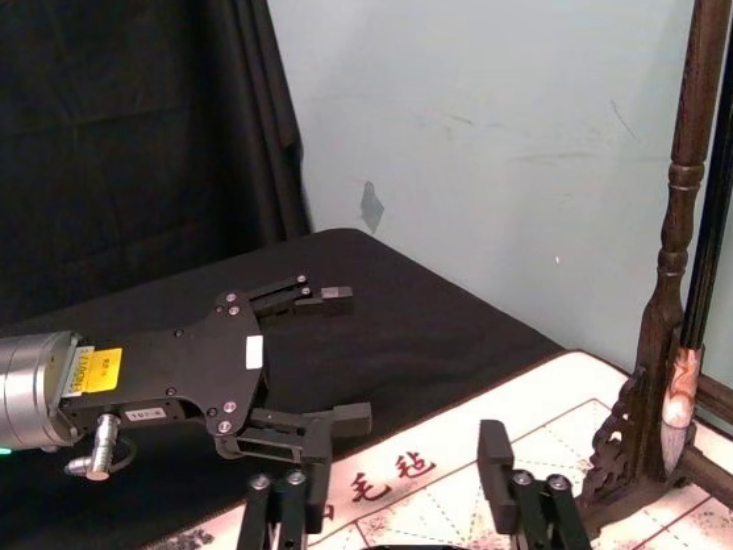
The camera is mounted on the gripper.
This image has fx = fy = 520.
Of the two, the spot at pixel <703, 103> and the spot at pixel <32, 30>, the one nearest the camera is the spot at pixel <703, 103>.
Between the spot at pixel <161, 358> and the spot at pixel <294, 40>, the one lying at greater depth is the spot at pixel <294, 40>.
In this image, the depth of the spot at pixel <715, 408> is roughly 233mm.
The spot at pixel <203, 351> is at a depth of 271mm.
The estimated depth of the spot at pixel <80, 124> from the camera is 752mm.
